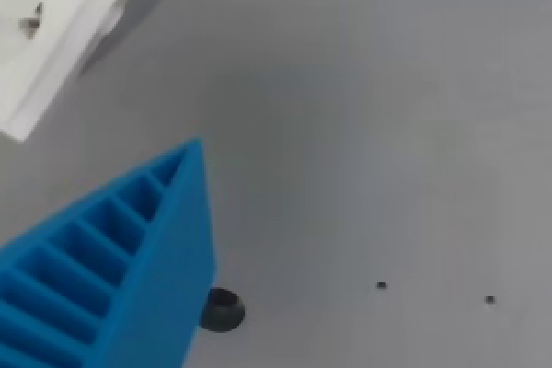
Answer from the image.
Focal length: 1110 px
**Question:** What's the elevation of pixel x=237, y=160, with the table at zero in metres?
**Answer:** Its height is 0.00 metres.

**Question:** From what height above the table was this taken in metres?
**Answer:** The camera is at 0.31 metres.

